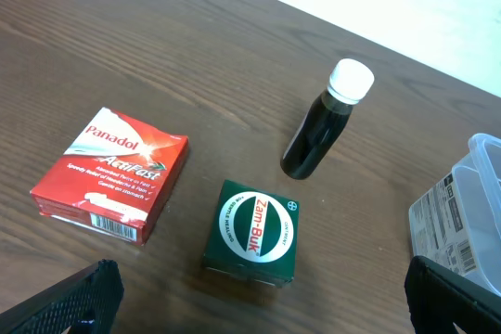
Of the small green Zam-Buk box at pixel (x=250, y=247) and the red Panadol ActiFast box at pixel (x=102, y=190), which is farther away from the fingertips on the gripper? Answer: the red Panadol ActiFast box
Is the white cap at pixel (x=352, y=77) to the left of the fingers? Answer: no
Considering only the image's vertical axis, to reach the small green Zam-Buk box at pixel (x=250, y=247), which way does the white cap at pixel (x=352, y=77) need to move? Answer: down
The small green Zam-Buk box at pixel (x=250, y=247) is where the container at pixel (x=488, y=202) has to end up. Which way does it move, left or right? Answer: left
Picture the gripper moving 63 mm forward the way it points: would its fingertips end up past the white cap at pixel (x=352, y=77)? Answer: no
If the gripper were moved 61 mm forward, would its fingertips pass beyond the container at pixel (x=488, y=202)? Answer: no
